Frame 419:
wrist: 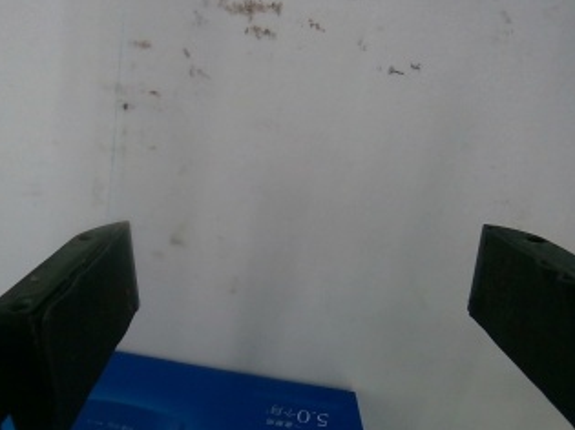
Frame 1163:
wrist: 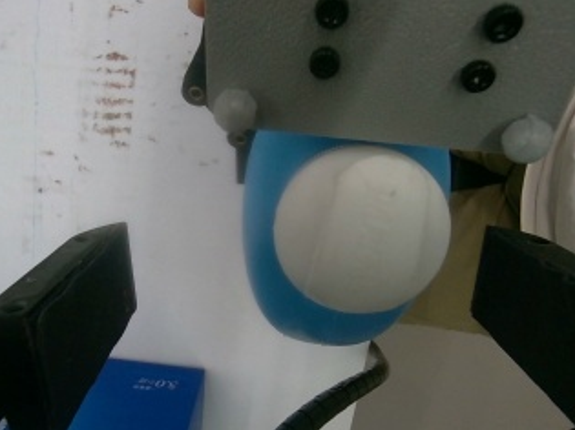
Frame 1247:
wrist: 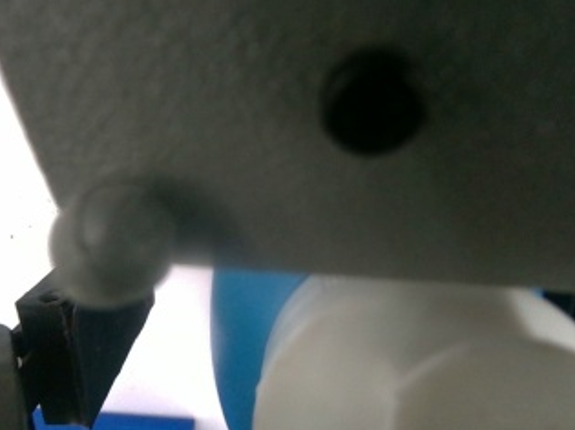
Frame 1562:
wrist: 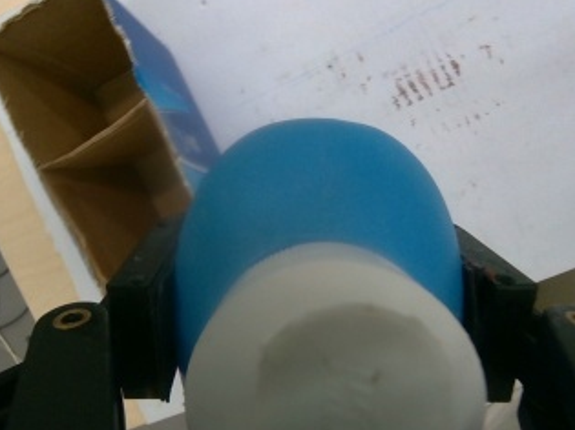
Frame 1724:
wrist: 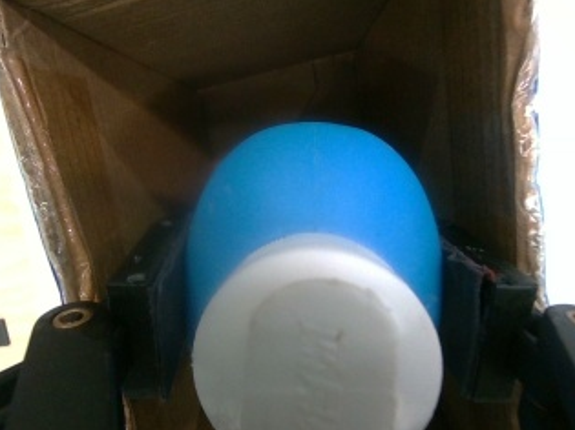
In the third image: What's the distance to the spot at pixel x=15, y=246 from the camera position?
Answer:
It's 29.5 cm away.
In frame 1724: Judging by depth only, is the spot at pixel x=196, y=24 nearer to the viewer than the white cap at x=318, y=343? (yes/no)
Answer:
No.
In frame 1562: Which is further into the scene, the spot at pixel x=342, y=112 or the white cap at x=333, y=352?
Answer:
the spot at pixel x=342, y=112
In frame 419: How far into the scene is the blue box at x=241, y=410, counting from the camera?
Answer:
Roughly 20.8 cm.
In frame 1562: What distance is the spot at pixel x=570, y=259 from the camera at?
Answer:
42.5 cm or so.
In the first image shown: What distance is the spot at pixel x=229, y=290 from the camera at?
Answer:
It's about 22.5 cm away.
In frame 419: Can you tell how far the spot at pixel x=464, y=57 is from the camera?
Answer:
19.6 cm or so.
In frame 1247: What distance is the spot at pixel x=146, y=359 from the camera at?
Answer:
Close to 31.5 cm.
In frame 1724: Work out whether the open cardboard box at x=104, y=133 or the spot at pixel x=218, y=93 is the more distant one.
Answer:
the spot at pixel x=218, y=93
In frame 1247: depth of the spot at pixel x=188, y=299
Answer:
Around 30.9 cm.
